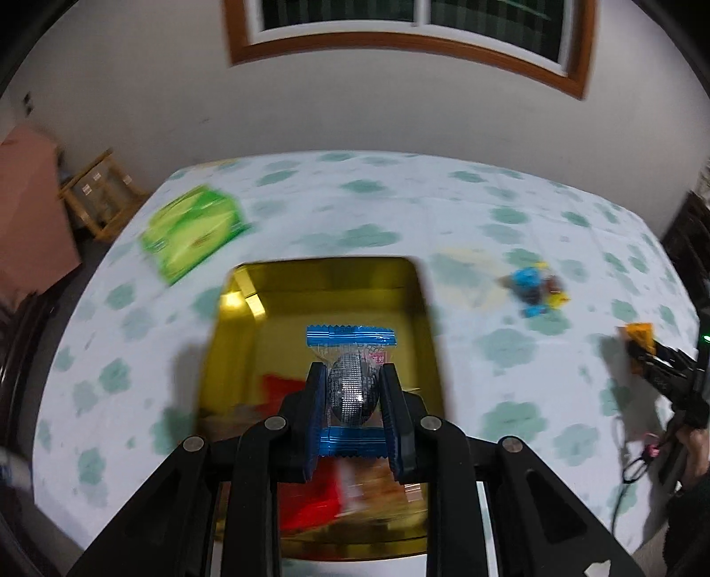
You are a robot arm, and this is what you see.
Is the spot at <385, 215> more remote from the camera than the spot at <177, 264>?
yep
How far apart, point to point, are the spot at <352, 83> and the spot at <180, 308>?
About 103.7 centimeters.
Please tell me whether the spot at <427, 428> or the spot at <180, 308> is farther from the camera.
I think the spot at <180, 308>.
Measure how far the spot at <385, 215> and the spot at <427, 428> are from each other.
They're about 32.3 centimeters apart.
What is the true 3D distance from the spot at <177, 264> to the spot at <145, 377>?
roughly 14.0 centimeters
